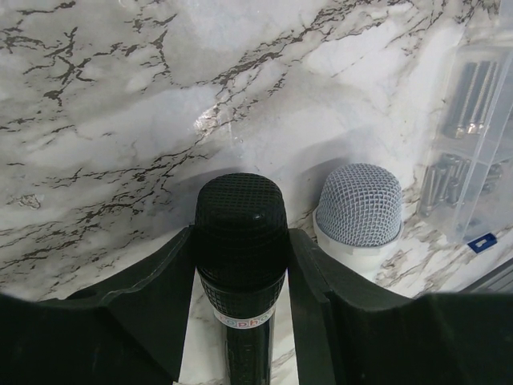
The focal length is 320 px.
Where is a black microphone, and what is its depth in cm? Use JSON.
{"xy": [241, 244], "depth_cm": 12.5}
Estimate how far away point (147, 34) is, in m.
0.115
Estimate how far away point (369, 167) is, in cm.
17.1
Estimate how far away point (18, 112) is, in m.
0.108
